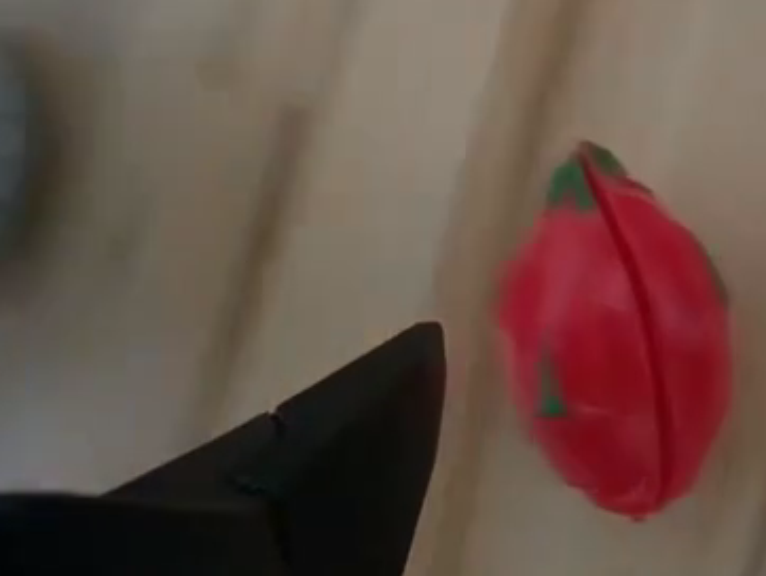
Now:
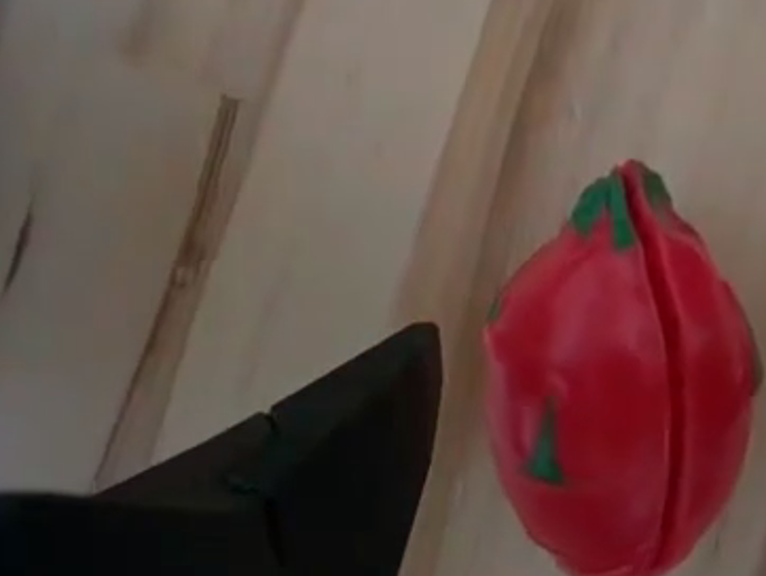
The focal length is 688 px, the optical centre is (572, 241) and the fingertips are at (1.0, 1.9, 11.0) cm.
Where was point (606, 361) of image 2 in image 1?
[593, 306]
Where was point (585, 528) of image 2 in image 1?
[593, 457]
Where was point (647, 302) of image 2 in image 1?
[615, 258]
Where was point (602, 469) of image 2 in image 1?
[599, 407]
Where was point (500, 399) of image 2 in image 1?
[510, 356]
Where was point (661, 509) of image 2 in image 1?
[657, 443]
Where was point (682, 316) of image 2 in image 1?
[643, 265]
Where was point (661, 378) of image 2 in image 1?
[634, 320]
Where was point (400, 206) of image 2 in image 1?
[430, 205]
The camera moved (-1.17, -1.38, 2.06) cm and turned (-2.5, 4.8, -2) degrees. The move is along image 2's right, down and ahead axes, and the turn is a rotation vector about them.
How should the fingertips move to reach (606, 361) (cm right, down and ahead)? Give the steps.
In image 1: (593, 306)
Lens distortion: small
Without the rotation = (593, 306) rotated by (2.5, -4.8, 2) degrees = (534, 276)
Shift in y = 276 - 361 = -85 px
Pixels from centre = 276 - 241 = 35 px
Depth = (focal length × move down - pixels from centre × move ahead) / shift = (688 × (-1.38) - 35 × 2.06) / (-85) = (-949.44 - 72.1) / (-85) = -1021.54 / (-85) = 12.0 cm
Right of the camera = (x - centre x) × depth / focal length = (606 - 572) × 12.0 / 688 = 0.6 cm
Down from the camera = (y - centre y) × depth / focal length = (361 - 241) × 12.0 / 688 = 2.1 cm
From the fingertips = (right, down, depth) - fingertips = (0.6, 2.1, 12.0) - (1.0, 1.9, 11.0) = (-0.4, 0.2, 1.0) cm
Between the fingers? maybe
